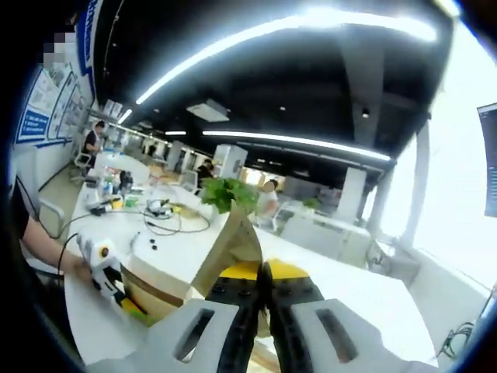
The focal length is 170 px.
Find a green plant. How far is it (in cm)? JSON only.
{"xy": [220, 190], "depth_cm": 90.9}
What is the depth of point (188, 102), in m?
3.72
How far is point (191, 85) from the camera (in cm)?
293.5
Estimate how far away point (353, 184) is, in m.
4.70
